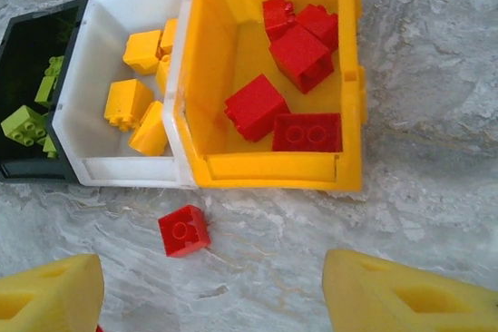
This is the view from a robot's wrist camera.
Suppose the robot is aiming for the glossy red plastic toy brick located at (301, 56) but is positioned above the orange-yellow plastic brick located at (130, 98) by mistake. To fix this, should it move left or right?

right

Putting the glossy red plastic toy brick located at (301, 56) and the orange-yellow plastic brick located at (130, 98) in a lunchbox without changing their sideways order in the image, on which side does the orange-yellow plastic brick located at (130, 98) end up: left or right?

left

